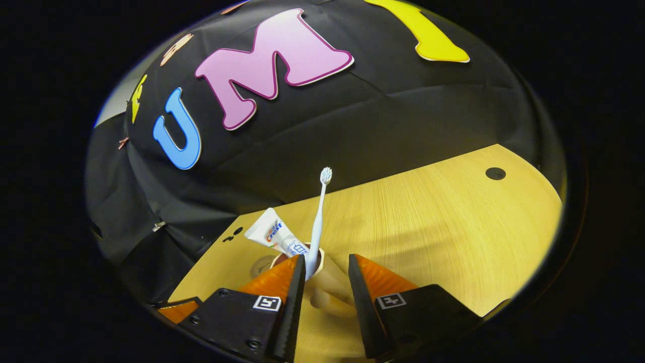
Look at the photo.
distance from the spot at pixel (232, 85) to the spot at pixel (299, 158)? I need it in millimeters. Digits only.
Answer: 284
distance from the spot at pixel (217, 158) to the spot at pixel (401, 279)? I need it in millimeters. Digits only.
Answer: 547
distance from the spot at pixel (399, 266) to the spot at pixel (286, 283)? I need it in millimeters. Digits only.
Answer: 177
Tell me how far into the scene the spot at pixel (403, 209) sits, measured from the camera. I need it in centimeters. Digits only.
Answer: 29.0
